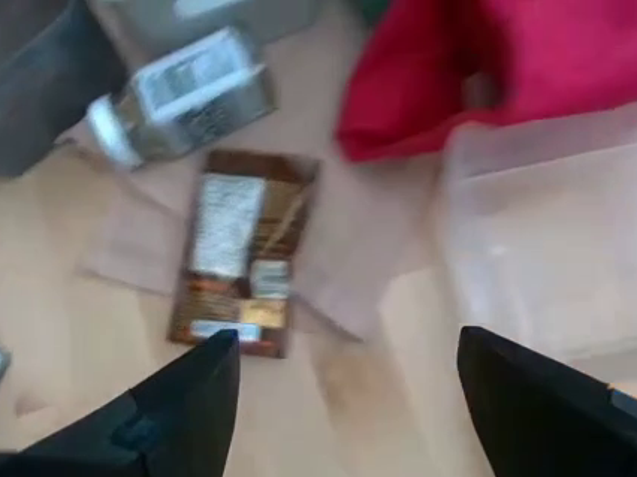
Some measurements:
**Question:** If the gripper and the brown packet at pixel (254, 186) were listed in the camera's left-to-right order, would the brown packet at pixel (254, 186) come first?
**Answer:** yes

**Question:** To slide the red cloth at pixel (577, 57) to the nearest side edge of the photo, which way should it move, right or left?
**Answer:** right

